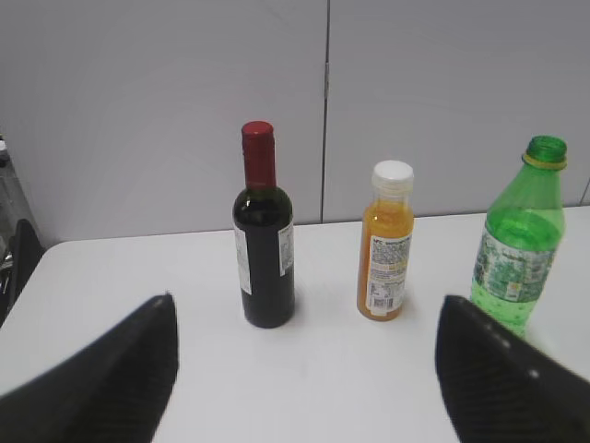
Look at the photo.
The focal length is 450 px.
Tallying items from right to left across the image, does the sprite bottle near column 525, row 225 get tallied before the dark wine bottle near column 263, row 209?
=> yes
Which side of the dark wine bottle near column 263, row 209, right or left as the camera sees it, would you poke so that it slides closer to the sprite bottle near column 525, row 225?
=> left
